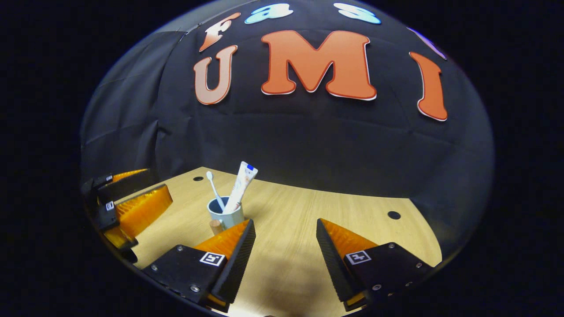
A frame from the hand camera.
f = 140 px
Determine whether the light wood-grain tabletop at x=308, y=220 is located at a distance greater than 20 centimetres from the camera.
yes
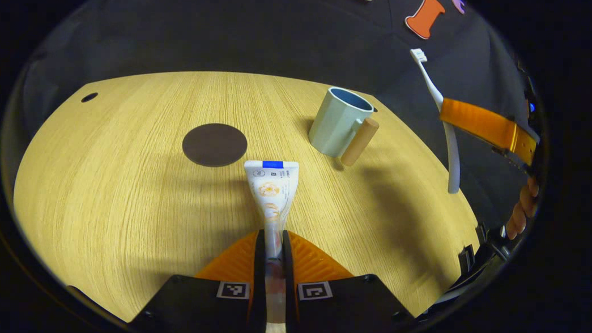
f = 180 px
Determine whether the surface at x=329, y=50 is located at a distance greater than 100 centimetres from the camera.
no
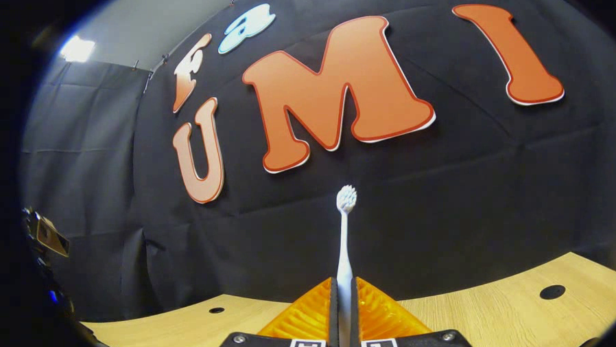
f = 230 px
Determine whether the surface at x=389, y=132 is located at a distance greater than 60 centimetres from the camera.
no
